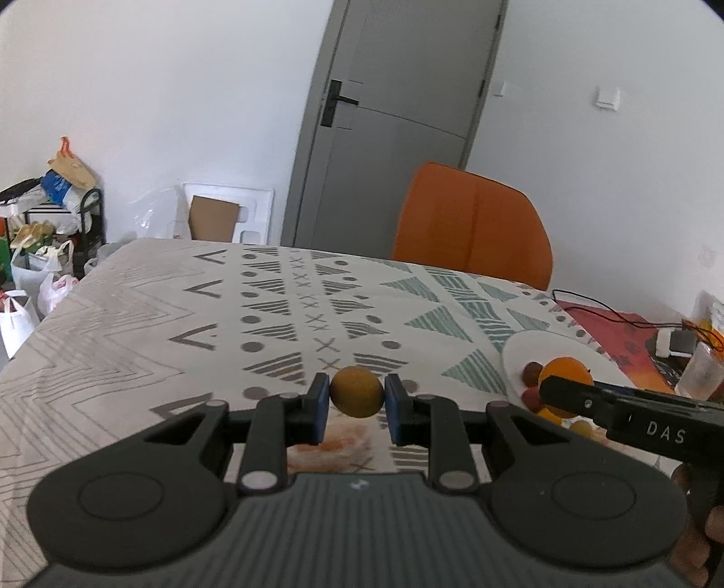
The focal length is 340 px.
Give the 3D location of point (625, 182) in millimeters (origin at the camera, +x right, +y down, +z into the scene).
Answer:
(850, -382, 772)

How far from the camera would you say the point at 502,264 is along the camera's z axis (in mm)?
840

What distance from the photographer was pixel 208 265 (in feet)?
1.252

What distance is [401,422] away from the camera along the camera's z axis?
3.93 inches

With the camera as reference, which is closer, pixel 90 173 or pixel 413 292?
pixel 413 292

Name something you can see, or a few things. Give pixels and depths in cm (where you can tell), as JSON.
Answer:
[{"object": "orange chair", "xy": [471, 226], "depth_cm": 81.6}, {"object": "small yellow-brown round fruit", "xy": [356, 391], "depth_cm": 13.6}, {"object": "rack", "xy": [50, 226]}, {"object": "plate", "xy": [521, 353], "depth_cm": 31.8}, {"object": "clear cup", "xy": [704, 378]}, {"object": "grey door", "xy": [398, 122], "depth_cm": 150.2}]

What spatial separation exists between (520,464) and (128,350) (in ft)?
0.922

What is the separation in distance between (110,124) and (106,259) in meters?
1.479

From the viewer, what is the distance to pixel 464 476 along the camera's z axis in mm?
60

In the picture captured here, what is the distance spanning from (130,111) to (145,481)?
5.958 ft

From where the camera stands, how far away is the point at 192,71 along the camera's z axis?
3.787 feet

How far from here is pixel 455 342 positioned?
0.355m

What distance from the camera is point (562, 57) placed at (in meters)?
0.932

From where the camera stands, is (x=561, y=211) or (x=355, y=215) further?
(x=355, y=215)

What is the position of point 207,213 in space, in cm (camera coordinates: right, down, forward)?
(-73.9, -43.3, 148.1)

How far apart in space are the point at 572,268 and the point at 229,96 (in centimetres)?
161.9

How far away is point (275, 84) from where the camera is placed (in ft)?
4.237

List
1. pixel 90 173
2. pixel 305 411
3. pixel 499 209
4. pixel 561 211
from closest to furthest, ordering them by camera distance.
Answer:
pixel 305 411 → pixel 499 209 → pixel 561 211 → pixel 90 173
